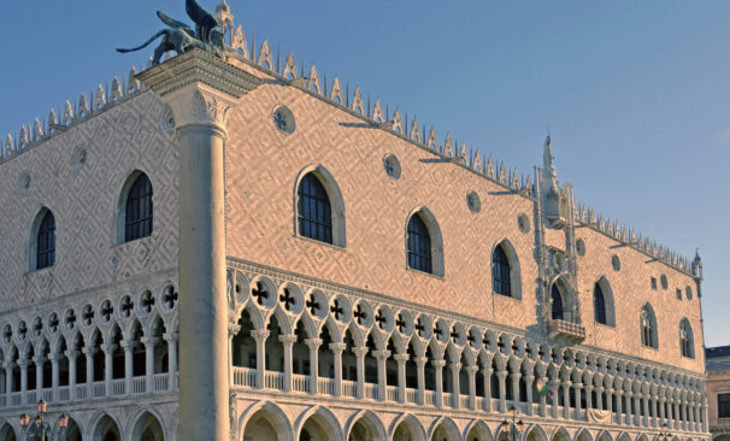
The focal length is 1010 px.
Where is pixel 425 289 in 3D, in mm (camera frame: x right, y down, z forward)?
(2490, 2838, 41441)

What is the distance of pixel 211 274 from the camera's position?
27011 mm

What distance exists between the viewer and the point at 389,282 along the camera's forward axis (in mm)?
39256

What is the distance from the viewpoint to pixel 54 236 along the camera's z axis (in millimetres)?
38356

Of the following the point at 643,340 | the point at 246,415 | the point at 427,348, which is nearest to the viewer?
the point at 246,415

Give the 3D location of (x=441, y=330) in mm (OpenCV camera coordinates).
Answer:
(3188, 4596, 42171)

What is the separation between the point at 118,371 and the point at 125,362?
5.04 meters

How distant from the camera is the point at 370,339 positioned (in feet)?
128

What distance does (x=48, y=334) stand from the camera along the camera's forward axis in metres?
37.2

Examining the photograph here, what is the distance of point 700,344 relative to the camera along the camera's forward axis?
70.4 meters

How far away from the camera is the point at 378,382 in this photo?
38.1 m

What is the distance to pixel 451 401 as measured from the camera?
139 ft

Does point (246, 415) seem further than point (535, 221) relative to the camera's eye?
No

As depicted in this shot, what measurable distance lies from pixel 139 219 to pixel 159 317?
3.71m

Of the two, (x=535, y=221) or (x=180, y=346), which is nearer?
(x=180, y=346)

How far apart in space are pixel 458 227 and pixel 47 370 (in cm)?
1832

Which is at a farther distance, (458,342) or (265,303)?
(458,342)

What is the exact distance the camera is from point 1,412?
39.3 metres

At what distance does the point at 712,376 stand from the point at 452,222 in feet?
137

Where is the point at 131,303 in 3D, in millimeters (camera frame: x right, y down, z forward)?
(-7750, 2746, 33648)

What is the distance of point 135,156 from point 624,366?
115ft

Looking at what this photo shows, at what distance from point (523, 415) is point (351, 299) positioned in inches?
583

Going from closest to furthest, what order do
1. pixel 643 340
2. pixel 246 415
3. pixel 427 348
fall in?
pixel 246 415
pixel 427 348
pixel 643 340
